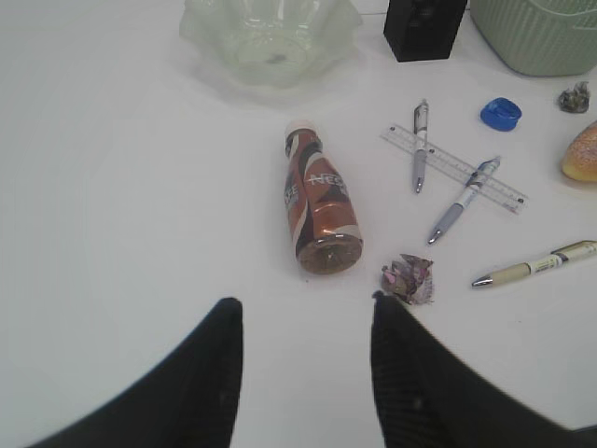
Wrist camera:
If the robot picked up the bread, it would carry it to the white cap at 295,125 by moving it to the left in the frame.
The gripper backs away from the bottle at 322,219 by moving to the left.
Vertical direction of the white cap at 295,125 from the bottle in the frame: up
